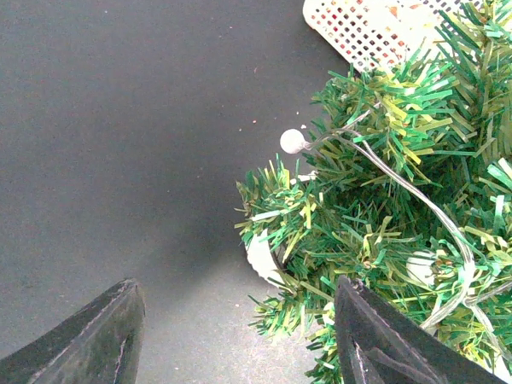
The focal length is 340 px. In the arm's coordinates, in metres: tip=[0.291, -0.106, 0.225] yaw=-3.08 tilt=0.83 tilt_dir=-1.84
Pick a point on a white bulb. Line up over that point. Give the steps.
White bulb: at (293, 141)
Spot straight below the gripper: (159, 295)
Gap right in the image ≈ 0.062 m
Gap up in the image ≈ 0.094 m
Image right, in the arm's axes = (cos(yaw), sin(yaw)) = (cos(-3.08), sin(-3.08)) = (-0.998, -0.062)
Image up, in the arm's axes = (-sin(yaw), cos(yaw)) = (0.062, -0.998)
Move = gap right × image right + gap up × image up = 0.062 × (-0.998, -0.062) + 0.094 × (0.062, -0.998) = (-0.056, -0.098) m
Goal = tip + move = (0.291, -0.106) + (-0.056, -0.098) = (0.235, -0.204) m
Distance to move = √((-0.056)² + (-0.098)²) = 0.113 m
Lined up before the move (within 0.02 m)? 0.113 ≥ 0.02, so no
